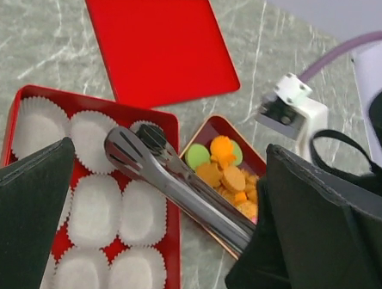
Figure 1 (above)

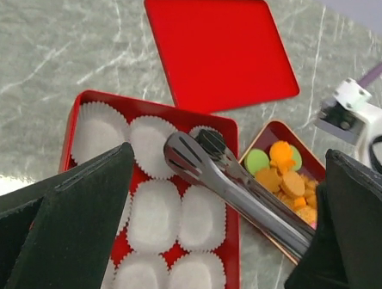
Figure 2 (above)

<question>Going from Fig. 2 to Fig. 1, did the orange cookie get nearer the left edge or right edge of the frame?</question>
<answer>left edge</answer>
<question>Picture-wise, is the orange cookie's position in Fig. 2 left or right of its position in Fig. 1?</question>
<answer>right</answer>
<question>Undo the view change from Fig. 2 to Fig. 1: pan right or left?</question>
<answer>left</answer>
